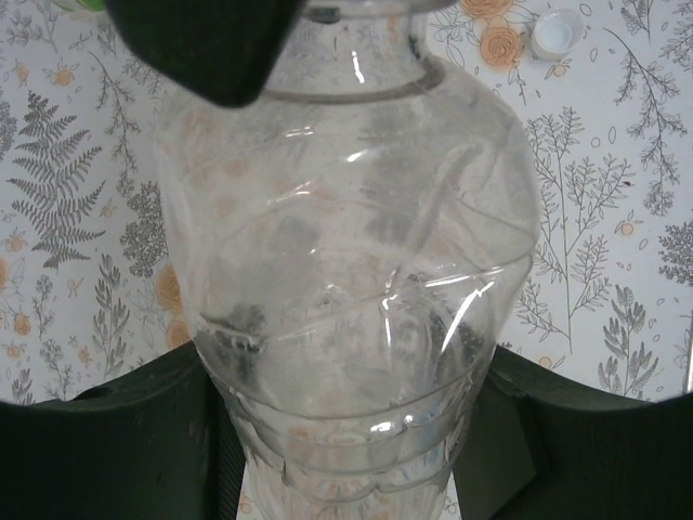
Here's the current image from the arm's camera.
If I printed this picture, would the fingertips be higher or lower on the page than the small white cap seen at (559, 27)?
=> lower
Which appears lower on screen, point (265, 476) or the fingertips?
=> point (265, 476)
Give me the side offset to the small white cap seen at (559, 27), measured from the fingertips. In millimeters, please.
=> right: 141
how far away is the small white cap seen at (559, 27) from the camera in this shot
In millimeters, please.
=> 281
